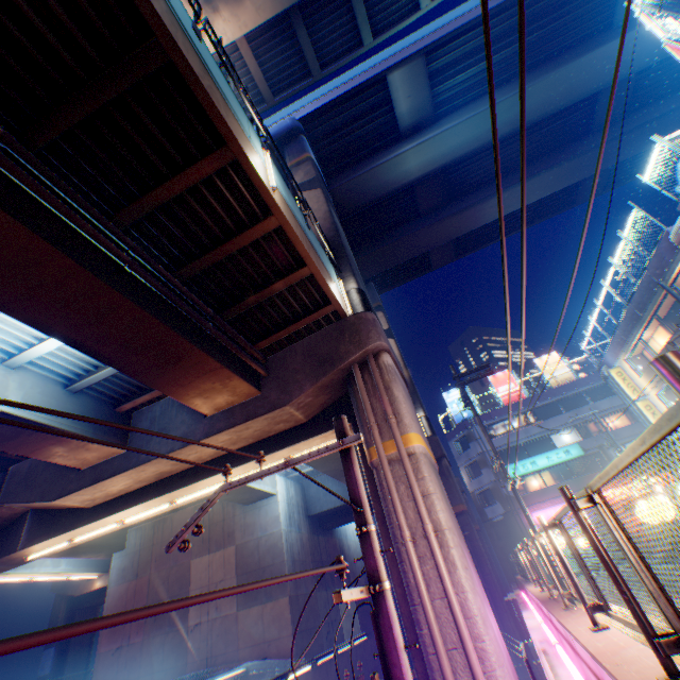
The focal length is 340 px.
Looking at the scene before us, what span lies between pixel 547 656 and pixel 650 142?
35.1 metres

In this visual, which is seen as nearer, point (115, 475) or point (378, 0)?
point (115, 475)

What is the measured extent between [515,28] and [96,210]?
84.4ft

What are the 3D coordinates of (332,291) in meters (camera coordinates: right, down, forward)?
(-0.24, -1.47, 10.30)

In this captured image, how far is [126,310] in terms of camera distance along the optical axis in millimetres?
7344

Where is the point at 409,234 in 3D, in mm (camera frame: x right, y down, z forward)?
(5731, -8706, 28000)

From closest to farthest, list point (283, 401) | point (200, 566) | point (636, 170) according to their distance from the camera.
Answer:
point (283, 401) → point (200, 566) → point (636, 170)

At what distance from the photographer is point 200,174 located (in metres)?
6.90

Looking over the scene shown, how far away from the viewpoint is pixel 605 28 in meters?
21.0

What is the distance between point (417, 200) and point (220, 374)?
76.0ft

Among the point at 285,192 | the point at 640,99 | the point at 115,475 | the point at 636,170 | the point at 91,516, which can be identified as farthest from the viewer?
the point at 636,170

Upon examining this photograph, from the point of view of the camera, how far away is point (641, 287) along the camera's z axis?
19953mm

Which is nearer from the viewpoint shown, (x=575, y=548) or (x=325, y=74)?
(x=575, y=548)

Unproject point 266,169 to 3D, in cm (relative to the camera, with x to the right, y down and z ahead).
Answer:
(-178, -411, 820)

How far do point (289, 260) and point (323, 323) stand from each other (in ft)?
9.60

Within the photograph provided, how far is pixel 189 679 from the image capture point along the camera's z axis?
15922 mm

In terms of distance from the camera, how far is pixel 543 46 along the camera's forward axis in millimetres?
21109

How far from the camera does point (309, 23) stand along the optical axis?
17094 mm

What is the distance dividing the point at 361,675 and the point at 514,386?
128ft

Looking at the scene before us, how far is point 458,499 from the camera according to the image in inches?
787

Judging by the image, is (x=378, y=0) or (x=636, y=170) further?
(x=636, y=170)

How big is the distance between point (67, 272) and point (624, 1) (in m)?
31.7

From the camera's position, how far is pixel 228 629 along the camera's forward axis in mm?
17172
